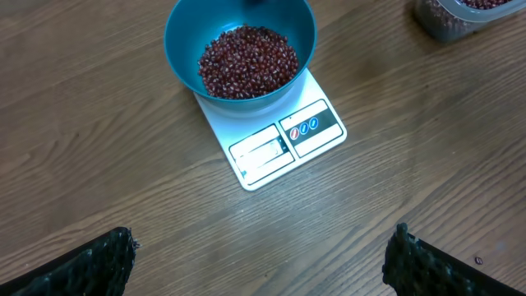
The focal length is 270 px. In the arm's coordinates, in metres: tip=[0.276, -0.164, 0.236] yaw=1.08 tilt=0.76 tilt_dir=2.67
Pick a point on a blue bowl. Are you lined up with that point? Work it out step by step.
Blue bowl: pixel (201, 19)
Going straight down, the gripper lands at: (266, 236)
Gap right in the picture ≈ -0.081 m
Gap up in the picture ≈ 0.260 m
Picture right, in the arm's axes = (cos(yaw), sin(yaw)) = (cos(1.08), sin(1.08)) = (0.471, 0.882)
Picture up, in the arm's axes = (-sin(yaw), cos(yaw)) = (-0.882, 0.471)
Move = gap right × picture right + gap up × picture up = -0.081 × (0.471, 0.882) + 0.260 × (-0.882, 0.471) = (-0.267, 0.051) m
Goal = tip + move = (0.276, -0.164) + (-0.267, 0.051) = (0.009, -0.113) m
Length of the move = √((-0.267)² + 0.051²) = 0.272 m
Lined up (within 0.02 m)? 0.272 ≥ 0.02, so no
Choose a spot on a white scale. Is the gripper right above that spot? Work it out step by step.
White scale: pixel (273, 136)
Going straight down, the gripper lands at: (266, 236)
Gap right in the picture ≈ 0.008 m
Gap up in the picture ≈ 0.122 m
Picture right, in the arm's axes = (cos(yaw), sin(yaw)) = (cos(1.08), sin(1.08)) = (0.471, 0.882)
Picture up, in the arm's axes = (-sin(yaw), cos(yaw)) = (-0.882, 0.471)
Move = gap right × picture right + gap up × picture up = 0.008 × (0.471, 0.882) + 0.122 × (-0.882, 0.471) = (-0.104, 0.065) m
Goal = tip + move = (0.276, -0.164) + (-0.104, 0.065) = (0.172, -0.099) m
Length of the move = √((-0.104)² + 0.065²) = 0.123 m
Lined up (within 0.02 m)? 0.123 ≥ 0.02, so no
